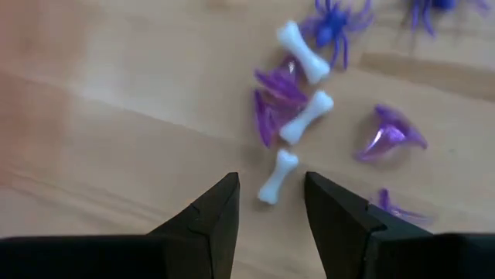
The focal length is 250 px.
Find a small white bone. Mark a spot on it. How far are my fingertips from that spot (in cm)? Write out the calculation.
Where the fingertips would meet: at (276, 182), depth ≈ 10.9 cm
Small white bone: at (288, 161), depth ≈ 11.0 cm
Ahead = object depth − fingertip depth = 11.0 − 10.9 = 0.1 cm
Right of the fingertips ≈ 0.5 cm
Down from the fingertips ≈ -0.9 cm
Straight-line distance = √(ahead² + right² + down²) = √(0.1² + 0.5² + (-0.9)²) = 1.0 cm
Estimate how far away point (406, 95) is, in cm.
9.8
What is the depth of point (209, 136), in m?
0.118
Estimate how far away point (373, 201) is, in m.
0.108
